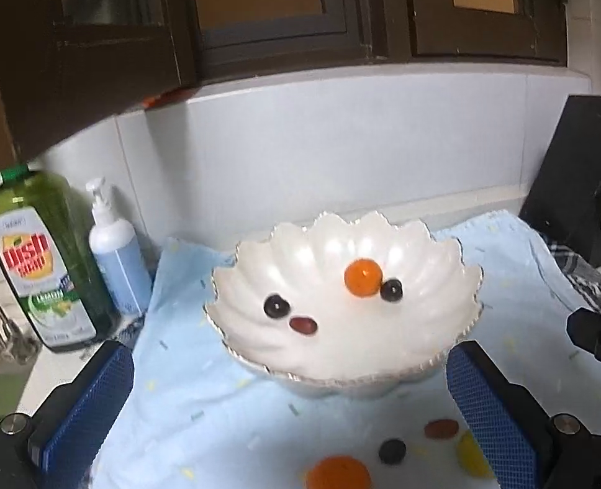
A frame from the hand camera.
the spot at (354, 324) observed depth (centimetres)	41.4
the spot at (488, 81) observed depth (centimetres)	47.6
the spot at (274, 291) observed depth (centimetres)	46.7
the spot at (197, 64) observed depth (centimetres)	52.6
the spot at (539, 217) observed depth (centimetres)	51.8
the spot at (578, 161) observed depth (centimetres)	40.6
